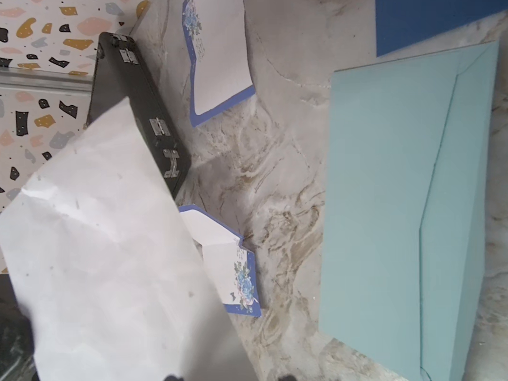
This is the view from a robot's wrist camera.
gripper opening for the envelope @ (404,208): 12 centimetres.
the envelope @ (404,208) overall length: 22 centimetres.
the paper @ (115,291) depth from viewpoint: 11 centimetres.
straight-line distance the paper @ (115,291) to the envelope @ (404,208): 21 centimetres.
